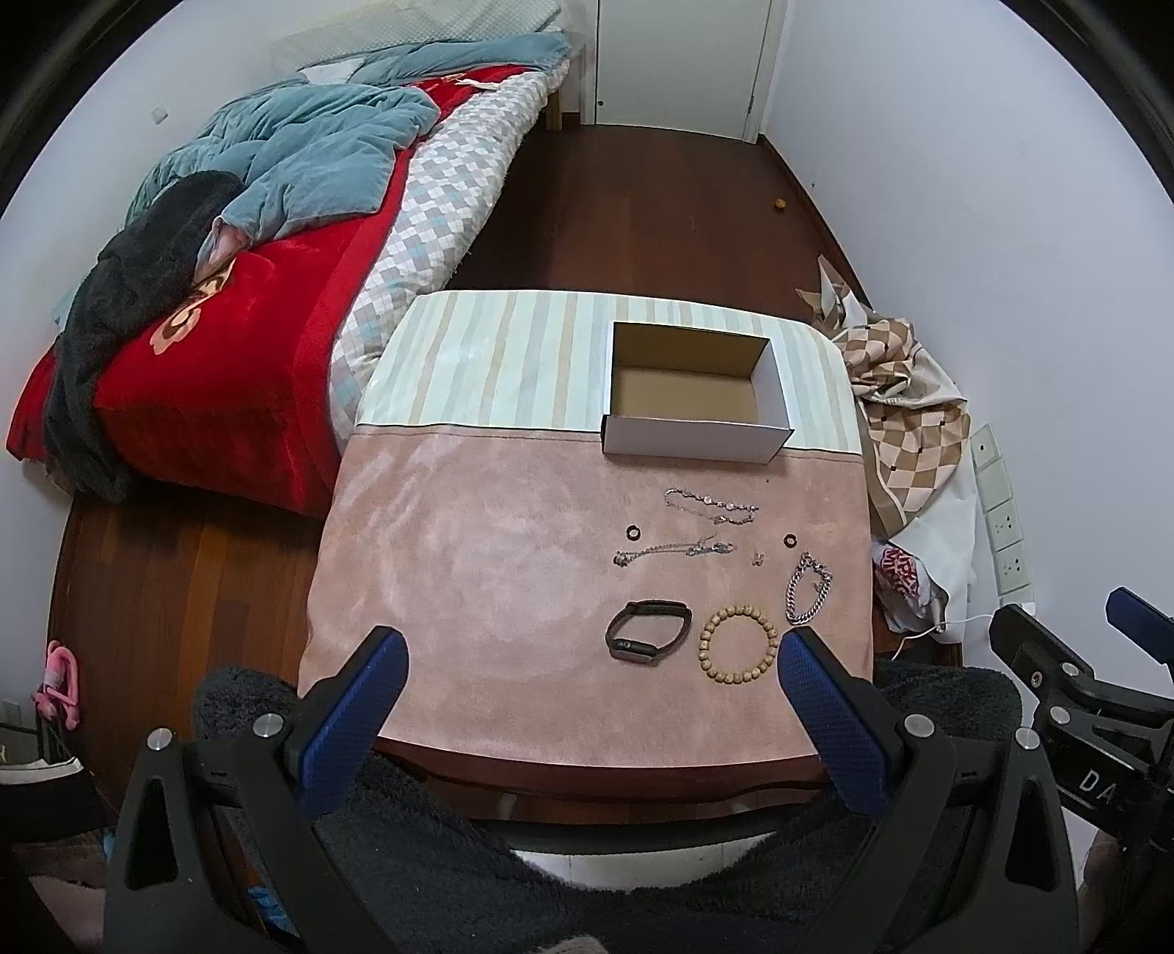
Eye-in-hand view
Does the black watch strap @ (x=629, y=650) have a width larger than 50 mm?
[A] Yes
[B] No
[A]
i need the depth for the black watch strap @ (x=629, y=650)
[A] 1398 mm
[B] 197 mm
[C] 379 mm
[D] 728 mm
[C]
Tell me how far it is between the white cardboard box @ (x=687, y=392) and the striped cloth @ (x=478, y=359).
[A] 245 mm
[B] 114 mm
[A]
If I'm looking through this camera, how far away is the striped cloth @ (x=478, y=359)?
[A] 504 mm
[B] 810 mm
[A]
